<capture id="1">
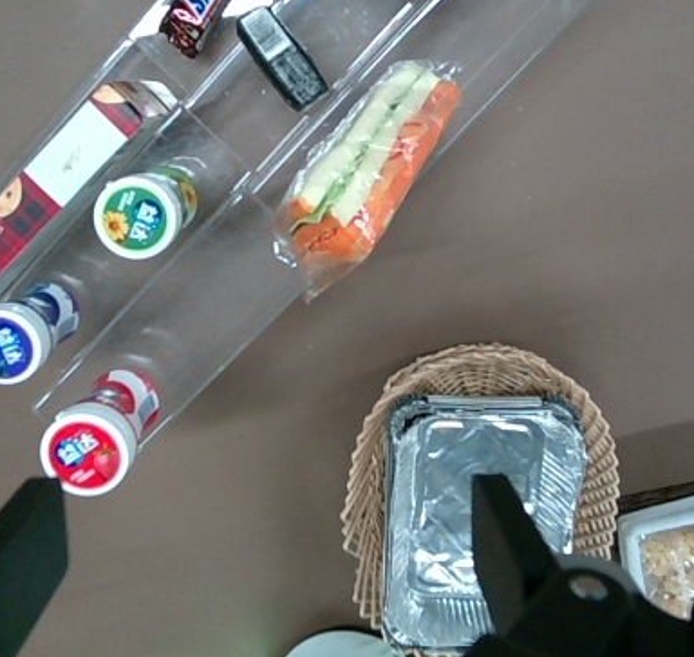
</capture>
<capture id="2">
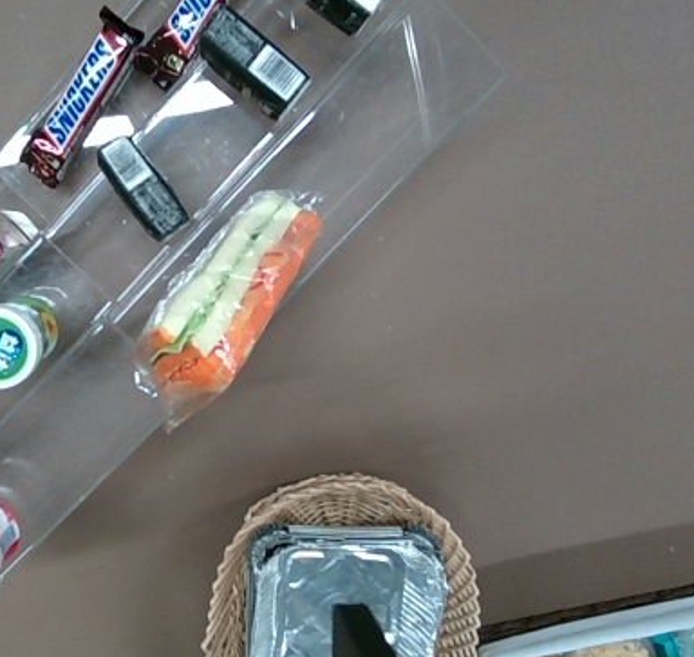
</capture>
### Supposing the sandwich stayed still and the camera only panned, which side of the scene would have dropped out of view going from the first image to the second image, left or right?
left

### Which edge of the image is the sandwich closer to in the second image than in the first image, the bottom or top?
bottom

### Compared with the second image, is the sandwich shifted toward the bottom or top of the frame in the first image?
top

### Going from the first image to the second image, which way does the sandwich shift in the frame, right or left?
left

